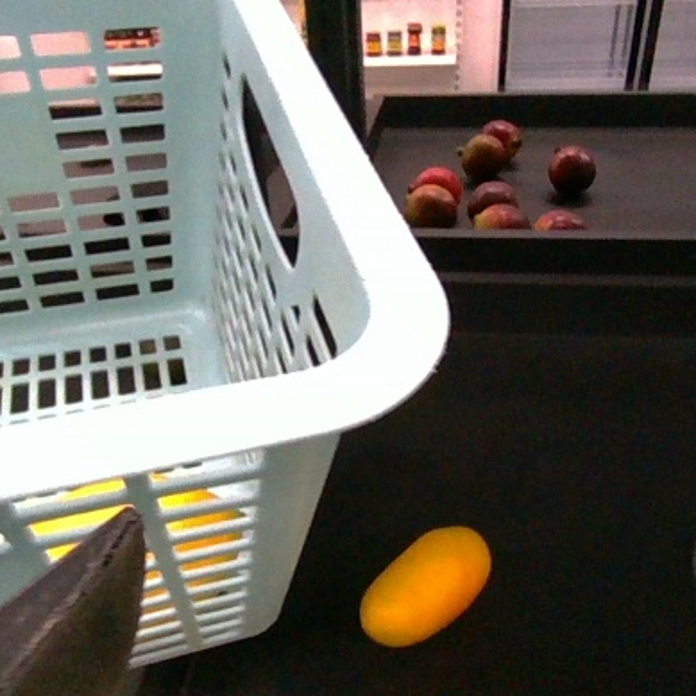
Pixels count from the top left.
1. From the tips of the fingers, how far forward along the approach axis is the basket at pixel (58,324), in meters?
About 0.282m.
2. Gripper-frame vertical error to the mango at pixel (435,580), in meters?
Down 0.316m.
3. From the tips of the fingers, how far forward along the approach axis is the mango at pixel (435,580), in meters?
About 0.299m.
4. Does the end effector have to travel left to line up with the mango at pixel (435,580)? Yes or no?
no
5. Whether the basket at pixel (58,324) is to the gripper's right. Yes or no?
no
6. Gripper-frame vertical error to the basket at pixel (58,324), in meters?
Down 0.103m.
